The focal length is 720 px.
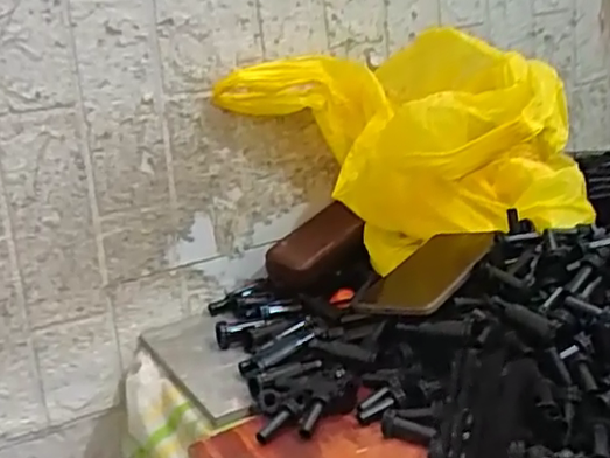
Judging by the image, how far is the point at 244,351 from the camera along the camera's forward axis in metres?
0.68

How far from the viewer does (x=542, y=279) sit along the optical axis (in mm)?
598

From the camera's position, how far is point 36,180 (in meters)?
0.65

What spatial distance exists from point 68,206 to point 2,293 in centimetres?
9.9

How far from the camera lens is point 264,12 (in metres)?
0.71

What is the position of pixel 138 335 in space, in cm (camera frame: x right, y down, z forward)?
(-17.1, 10.9, 73.3)

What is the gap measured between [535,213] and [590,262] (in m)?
0.11

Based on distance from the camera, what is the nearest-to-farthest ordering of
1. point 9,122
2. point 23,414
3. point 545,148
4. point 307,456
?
point 307,456 < point 545,148 < point 9,122 < point 23,414

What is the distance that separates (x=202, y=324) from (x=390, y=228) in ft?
0.72

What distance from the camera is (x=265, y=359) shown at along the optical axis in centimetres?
60.3

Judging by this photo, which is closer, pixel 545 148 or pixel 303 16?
pixel 545 148

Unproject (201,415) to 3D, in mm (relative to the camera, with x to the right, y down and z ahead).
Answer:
(-86, 153, 589)

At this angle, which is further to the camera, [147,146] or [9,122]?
[147,146]

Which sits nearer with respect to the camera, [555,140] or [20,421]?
[555,140]

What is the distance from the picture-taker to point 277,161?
2.524ft

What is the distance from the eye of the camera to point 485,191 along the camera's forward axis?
759 mm

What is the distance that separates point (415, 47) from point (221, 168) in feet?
0.76

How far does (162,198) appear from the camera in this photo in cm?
71.5

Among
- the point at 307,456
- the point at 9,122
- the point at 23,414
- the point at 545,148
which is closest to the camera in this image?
the point at 307,456

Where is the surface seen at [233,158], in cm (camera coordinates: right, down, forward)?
(-7.4, -7.3, 73.9)

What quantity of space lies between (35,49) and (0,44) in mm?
28

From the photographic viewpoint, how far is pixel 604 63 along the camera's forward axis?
3.266 feet

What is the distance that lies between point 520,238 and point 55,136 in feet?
1.42
